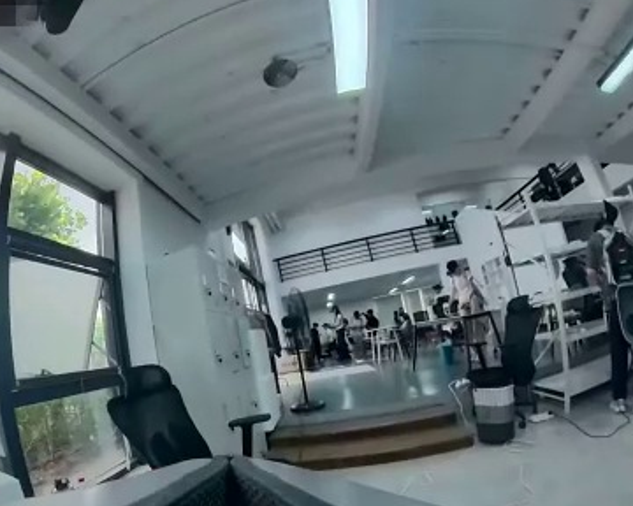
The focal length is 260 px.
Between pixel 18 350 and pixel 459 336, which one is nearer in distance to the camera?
pixel 18 350

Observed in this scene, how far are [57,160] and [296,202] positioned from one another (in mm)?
2281

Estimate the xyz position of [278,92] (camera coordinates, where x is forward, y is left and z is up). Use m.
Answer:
(1.961, 0.221, 1.229)

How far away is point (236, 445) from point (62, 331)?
53.69 inches

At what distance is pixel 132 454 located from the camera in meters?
1.17

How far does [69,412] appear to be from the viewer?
0.87 meters

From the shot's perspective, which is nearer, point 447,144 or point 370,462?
point 370,462

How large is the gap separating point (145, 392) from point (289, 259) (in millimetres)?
4184

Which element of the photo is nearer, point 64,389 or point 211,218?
point 64,389

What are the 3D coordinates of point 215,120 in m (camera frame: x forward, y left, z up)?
(1.996, 0.734, 1.098)

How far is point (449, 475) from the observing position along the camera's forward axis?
1.40 meters

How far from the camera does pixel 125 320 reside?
1491 mm

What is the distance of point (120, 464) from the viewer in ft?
3.39

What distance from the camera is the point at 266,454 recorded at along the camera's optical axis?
1881 millimetres

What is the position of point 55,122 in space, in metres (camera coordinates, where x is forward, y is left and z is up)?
(1.040, 1.384, 0.888)

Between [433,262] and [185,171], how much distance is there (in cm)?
449.2

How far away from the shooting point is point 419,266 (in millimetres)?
5115

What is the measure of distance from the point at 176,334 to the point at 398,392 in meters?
2.68

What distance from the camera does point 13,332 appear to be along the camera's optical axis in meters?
0.70

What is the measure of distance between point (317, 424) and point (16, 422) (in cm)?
246.3

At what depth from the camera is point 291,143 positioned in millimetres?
2553

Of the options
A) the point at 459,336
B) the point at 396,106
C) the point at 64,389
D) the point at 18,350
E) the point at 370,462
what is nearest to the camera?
the point at 18,350

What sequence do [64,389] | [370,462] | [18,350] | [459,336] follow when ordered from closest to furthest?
[18,350], [64,389], [370,462], [459,336]
